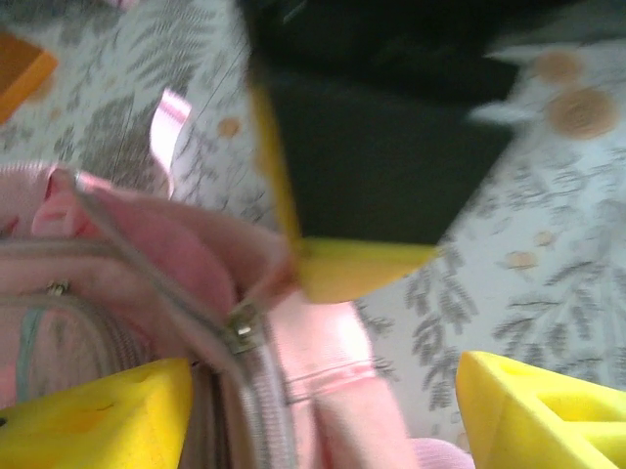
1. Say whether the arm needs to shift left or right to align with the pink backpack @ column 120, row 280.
Left
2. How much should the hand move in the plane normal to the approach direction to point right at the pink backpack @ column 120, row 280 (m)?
0.090 metres left, then 0.021 metres down
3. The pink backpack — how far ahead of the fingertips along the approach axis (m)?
0.075 metres
